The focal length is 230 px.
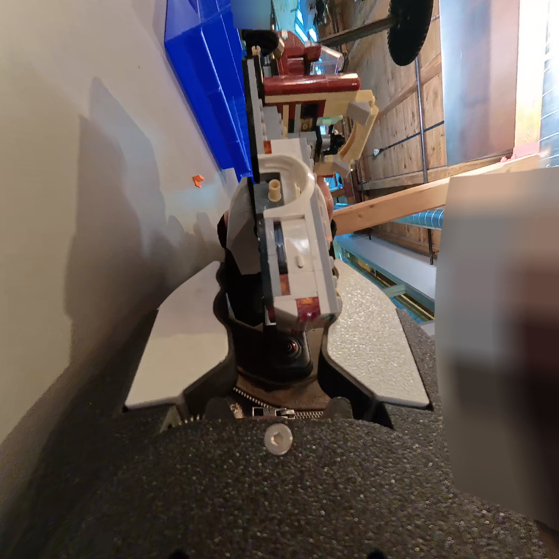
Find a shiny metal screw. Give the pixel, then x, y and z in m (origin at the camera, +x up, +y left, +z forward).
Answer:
(278,438), at (-0.036, 0.000, 0.052)

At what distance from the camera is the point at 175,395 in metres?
0.062

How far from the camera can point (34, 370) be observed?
0.223 feet

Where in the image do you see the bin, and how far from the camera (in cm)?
[208, 90], 33.4 cm

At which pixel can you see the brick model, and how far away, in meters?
(290, 242), 0.090 meters

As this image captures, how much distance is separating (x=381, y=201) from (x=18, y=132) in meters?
1.961

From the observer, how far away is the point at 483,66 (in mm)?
1712

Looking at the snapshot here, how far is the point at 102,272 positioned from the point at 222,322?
0.062 m

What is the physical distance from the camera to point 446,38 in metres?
1.658

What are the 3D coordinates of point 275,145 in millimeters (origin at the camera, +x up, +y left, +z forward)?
(59, 2, 104)

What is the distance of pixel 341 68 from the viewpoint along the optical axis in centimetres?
14.2

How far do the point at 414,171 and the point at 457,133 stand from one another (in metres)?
2.546

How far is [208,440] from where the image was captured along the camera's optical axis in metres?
0.049

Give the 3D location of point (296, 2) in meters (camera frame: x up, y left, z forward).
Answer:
(5.548, -0.347, 4.697)

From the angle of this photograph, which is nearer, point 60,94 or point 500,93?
point 60,94

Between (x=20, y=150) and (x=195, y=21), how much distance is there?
0.336m

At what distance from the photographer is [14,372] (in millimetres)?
64

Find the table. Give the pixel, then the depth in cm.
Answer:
[75, 151], 10.5 cm

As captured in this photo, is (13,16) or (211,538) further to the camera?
(13,16)

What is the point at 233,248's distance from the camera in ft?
0.550
